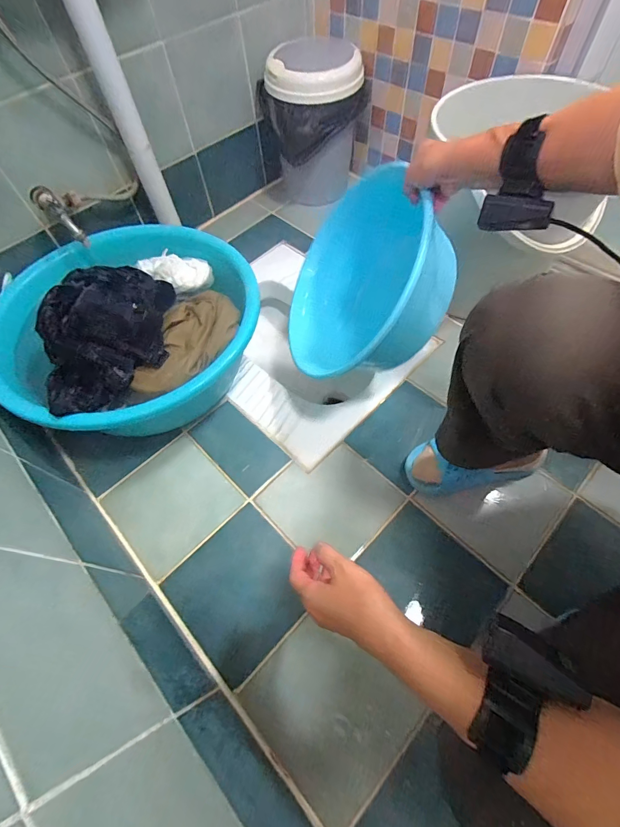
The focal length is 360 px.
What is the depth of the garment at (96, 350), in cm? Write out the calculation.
Edge pixels: (105, 265), (105, 411)
True size ≈ 24.3 cm
Apparent size = 411 - 265 = 146 px
Depth = focal length × true size / apparent size = 360 × 24.3 / 146 = 59.9 cm
